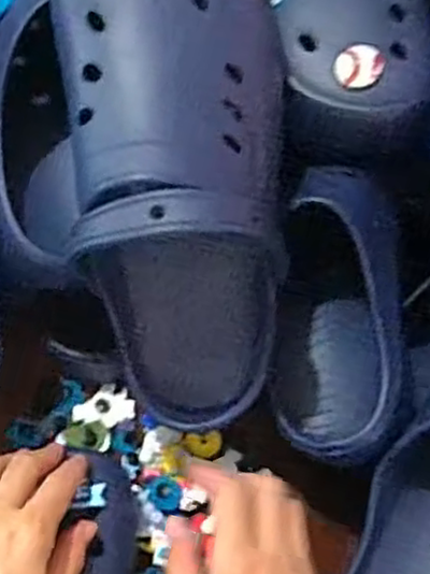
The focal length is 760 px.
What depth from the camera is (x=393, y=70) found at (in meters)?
0.48

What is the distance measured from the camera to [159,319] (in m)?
0.47

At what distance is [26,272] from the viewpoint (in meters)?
0.47

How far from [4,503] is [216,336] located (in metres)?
0.16

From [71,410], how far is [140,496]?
8.4 centimetres

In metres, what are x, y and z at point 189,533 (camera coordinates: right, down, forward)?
(-0.014, 0.139, 0.418)

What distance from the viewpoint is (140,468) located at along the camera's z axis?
0.52 metres

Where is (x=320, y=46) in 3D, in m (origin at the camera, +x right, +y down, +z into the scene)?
(0.062, -0.145, 0.488)

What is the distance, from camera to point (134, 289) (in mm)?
461

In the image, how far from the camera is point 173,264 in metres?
0.46

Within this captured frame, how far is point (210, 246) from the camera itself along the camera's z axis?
46.1 centimetres

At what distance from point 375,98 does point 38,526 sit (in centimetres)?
31.6

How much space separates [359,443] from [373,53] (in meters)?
0.23

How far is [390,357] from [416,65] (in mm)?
174

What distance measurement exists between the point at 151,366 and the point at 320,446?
116 millimetres

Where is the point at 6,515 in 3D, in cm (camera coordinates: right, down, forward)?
(-11.0, 12.1, 38.3)

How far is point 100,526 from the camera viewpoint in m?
0.44

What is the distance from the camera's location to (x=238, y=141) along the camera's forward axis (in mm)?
414
